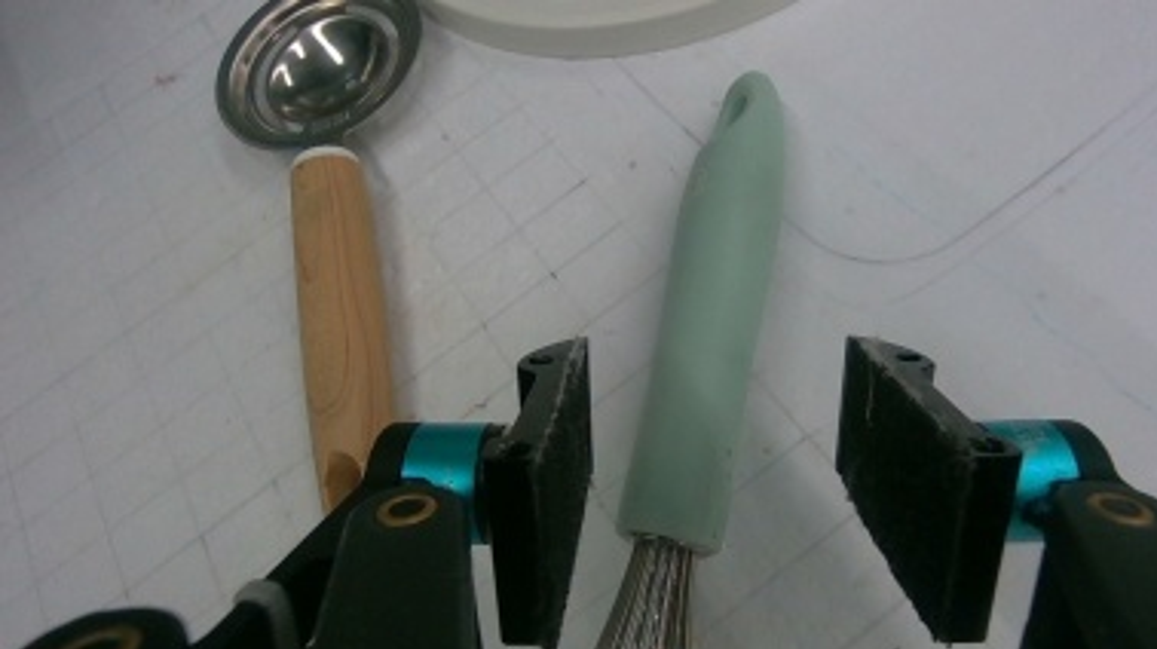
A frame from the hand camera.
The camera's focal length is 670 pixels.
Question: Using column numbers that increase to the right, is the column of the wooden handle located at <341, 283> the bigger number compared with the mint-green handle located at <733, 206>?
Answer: no

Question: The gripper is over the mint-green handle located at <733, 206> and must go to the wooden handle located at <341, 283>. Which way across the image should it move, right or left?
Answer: left

